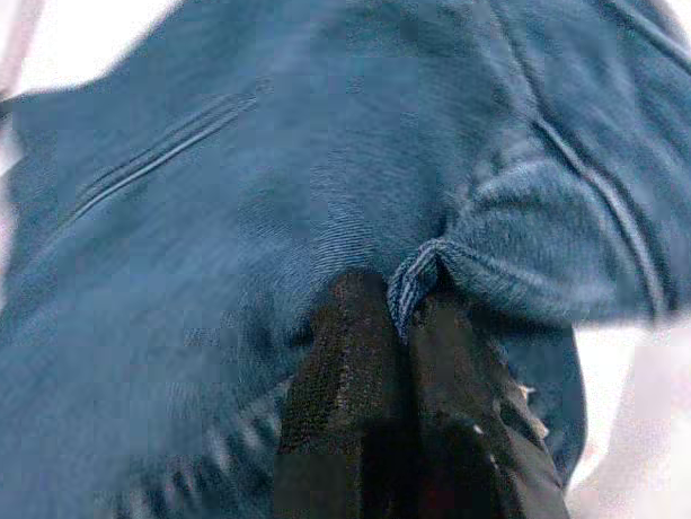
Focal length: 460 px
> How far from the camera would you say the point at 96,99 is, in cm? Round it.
19 centimetres
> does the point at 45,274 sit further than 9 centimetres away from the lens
yes
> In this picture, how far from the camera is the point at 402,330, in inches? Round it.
3 inches
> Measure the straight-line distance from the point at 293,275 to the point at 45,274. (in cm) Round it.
10 centimetres
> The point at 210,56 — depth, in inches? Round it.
7 inches
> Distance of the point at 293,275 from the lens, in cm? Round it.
10 centimetres
